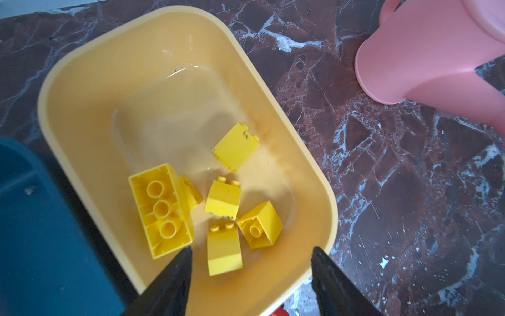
### Does the yellow legos lie on the left-hand or right-hand side of the gripper?
From what I can see, left.

### Do you know how far the fingertips are from the yellow tub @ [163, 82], in m?
Looks like 0.200 m.

### would 0.1 m of forward travel leave the gripper short of the yellow legos
Answer yes or no.
no

